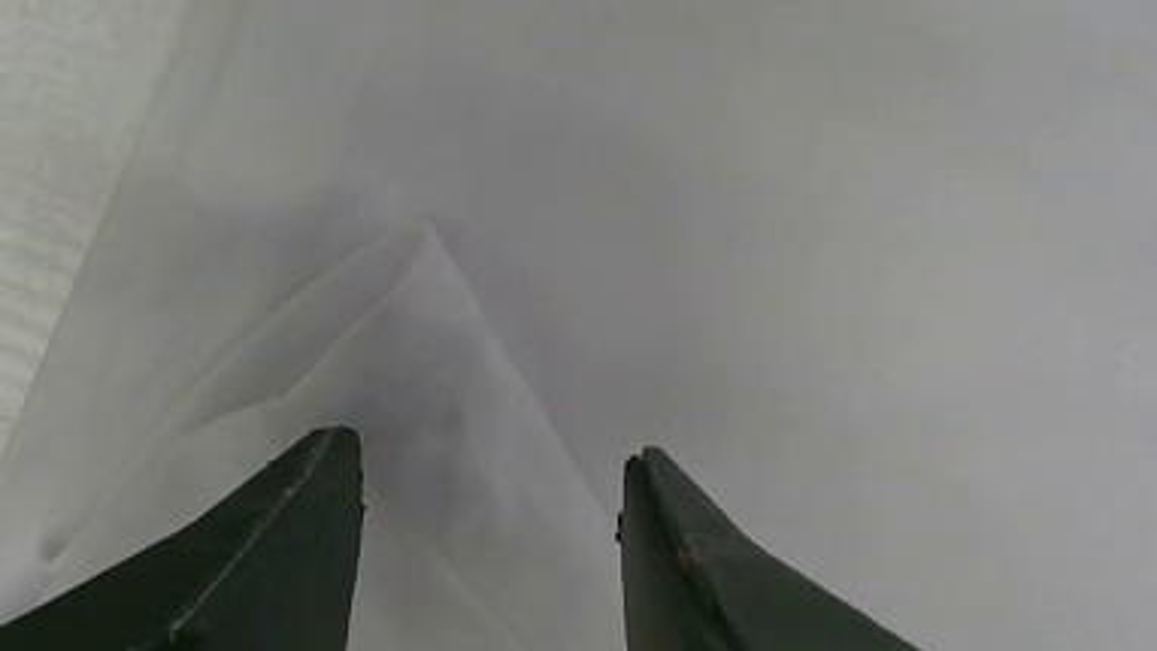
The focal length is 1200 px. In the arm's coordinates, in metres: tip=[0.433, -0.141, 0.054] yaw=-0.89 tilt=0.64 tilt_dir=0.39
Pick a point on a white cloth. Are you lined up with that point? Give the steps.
White cloth: at (873, 49)
Going straight down, the gripper lands at: (449, 376)
Offset right in the picture ≈ 0.064 m
Offset up in the picture ≈ 0.049 m
Picture right, in the arm's axes = (cos(yaw), sin(yaw)) = (cos(-0.89), sin(-0.89)) = (0.629, -0.777)
Picture up, in the arm's axes = (-sin(yaw), cos(yaw)) = (0.777, 0.629)
Move = offset right * picture right + offset up * picture up = 0.064 * (0.629, -0.777) + 0.049 * (0.777, 0.629) = (0.078, -0.019) m
Target = tip + move = (0.433, -0.141) + (0.078, -0.019) = (0.511, -0.160) m
Length of the move = sqrt(0.078^2 + (-0.019)^2) = 0.080 m
Lined up (within 0.02 m)? 0.080 >= 0.02, so no
